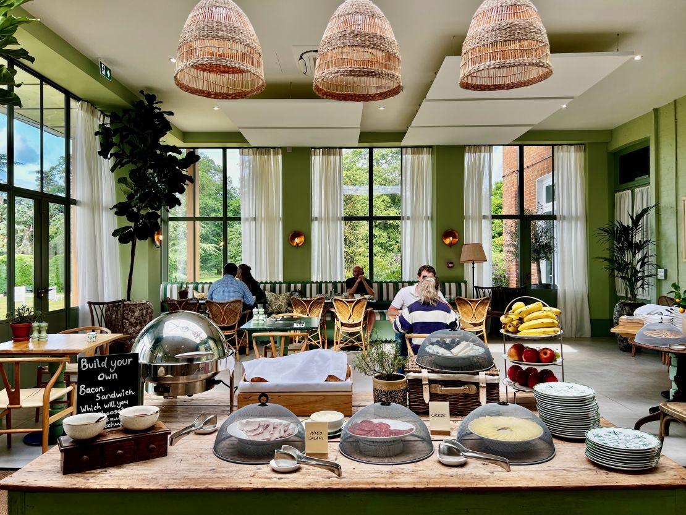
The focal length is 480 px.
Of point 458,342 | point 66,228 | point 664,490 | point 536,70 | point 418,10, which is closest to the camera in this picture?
point 664,490

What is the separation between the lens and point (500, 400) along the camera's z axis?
2250mm

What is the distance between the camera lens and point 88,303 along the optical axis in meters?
6.56

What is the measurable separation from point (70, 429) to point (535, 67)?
104 inches

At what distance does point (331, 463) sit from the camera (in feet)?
5.35

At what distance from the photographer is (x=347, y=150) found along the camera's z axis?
10.4 meters

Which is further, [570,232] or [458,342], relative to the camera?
[570,232]

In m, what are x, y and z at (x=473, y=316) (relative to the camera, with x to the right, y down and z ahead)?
(2.17, 0.98, 7.96)

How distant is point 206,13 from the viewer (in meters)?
2.32

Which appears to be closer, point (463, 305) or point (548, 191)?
point (463, 305)

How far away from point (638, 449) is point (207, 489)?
1.45 m

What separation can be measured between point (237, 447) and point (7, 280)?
4.99 meters

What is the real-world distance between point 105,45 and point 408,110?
15.9 feet

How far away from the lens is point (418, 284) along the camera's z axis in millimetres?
5148

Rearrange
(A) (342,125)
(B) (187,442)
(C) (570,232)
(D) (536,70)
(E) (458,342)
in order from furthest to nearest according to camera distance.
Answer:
(C) (570,232) → (A) (342,125) → (D) (536,70) → (E) (458,342) → (B) (187,442)

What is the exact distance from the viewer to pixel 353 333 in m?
8.97

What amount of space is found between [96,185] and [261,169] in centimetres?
370

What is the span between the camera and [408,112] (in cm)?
859

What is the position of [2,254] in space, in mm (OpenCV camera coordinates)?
(-3789, -34, 5332)

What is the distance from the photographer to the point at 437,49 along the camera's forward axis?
5957 mm

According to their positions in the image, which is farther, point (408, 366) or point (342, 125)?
point (342, 125)

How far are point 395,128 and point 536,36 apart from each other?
24.7 ft

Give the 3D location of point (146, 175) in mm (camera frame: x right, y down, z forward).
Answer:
(-2913, -1216, 7098)
